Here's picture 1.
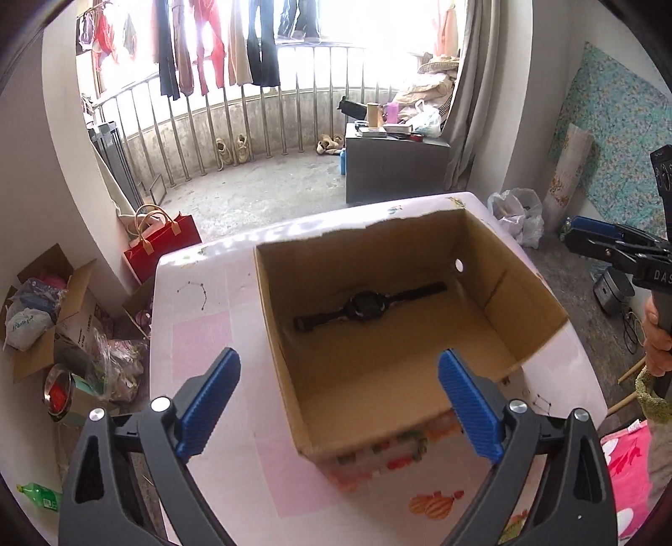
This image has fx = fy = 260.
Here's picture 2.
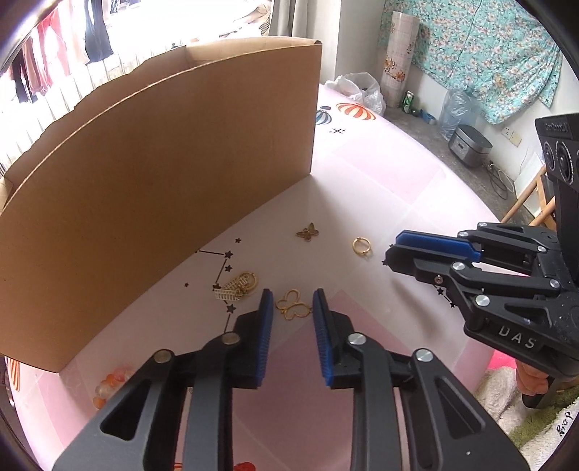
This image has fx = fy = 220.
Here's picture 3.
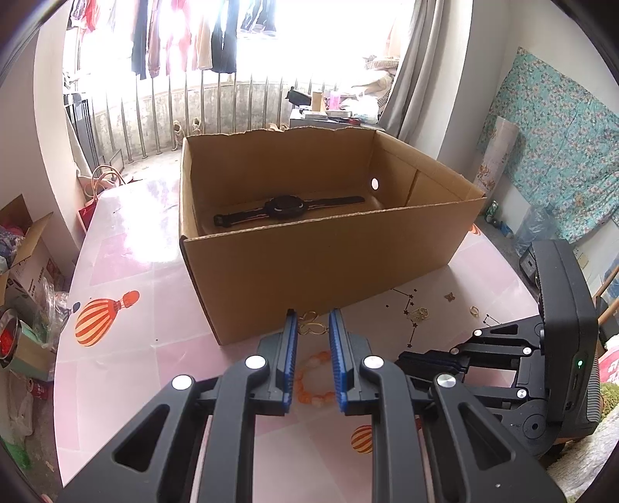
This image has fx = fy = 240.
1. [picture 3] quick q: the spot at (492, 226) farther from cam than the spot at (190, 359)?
Yes.
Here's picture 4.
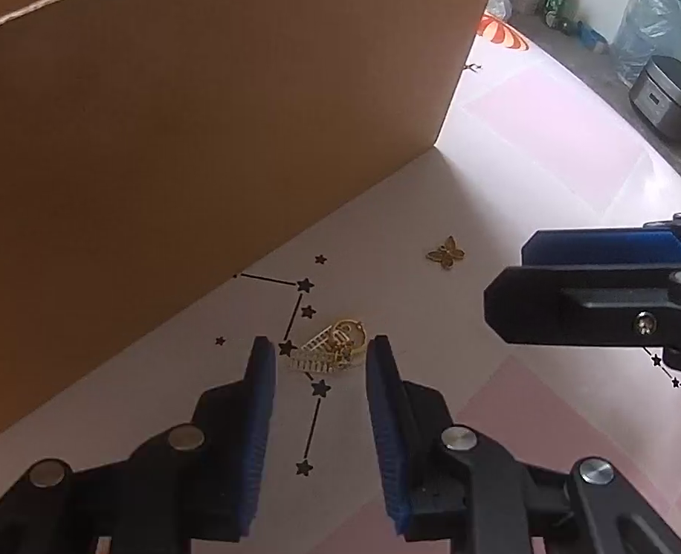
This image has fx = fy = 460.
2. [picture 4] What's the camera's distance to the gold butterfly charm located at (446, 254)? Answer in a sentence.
The distance between the camera and the gold butterfly charm located at (446, 254) comes out to 6.8 inches.
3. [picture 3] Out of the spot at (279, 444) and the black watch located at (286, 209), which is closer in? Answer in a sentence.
Between the spot at (279, 444) and the black watch located at (286, 209), the one more in the foreground is the spot at (279, 444).
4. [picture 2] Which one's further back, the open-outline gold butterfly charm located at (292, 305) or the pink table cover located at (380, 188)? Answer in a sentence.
Of the open-outline gold butterfly charm located at (292, 305) and the pink table cover located at (380, 188), the more remote from the camera is the pink table cover.
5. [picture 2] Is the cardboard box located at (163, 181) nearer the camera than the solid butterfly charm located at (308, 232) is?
Yes.
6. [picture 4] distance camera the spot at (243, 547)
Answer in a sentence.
Looking through the camera, the spot at (243, 547) is about 4.3 inches away.
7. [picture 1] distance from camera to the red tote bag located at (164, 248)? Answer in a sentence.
Seen from the camera, the red tote bag located at (164, 248) lies at a depth of 38.3 inches.
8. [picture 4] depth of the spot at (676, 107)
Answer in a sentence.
The spot at (676, 107) sits 40.7 inches from the camera.
